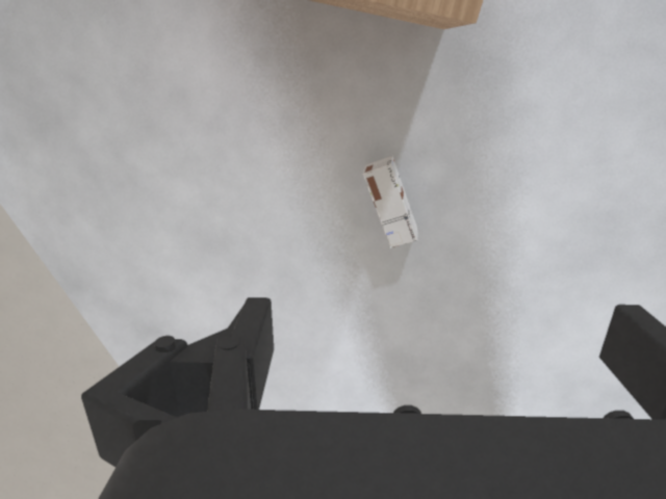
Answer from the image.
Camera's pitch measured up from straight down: 28 deg
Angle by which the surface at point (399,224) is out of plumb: 90 deg
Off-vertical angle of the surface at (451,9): 90 deg
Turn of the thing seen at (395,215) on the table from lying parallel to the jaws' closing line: 68 deg
